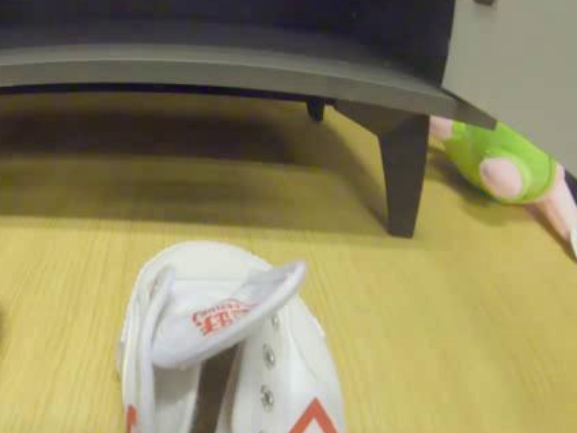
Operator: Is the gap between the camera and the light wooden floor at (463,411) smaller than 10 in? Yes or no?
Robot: yes
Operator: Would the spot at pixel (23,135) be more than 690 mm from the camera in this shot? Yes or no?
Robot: no
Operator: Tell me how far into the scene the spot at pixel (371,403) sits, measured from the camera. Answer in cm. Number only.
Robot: 19.5
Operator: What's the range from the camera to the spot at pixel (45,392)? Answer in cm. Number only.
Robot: 15.4
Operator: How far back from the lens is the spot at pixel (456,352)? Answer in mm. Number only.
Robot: 239
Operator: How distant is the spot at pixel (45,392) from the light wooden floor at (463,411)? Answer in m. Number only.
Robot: 0.215
